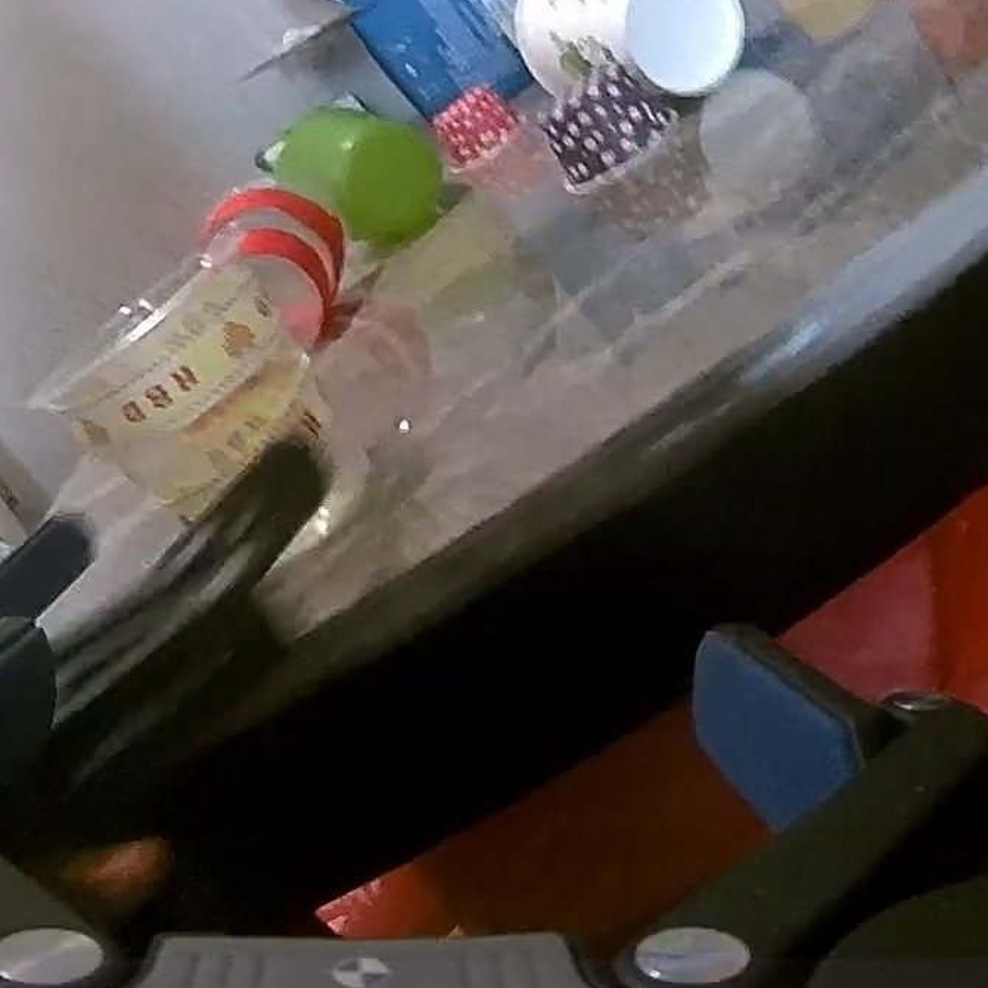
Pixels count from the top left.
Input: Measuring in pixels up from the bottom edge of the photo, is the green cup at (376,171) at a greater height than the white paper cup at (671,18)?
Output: No.
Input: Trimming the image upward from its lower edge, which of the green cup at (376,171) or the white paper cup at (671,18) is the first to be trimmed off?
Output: The green cup.
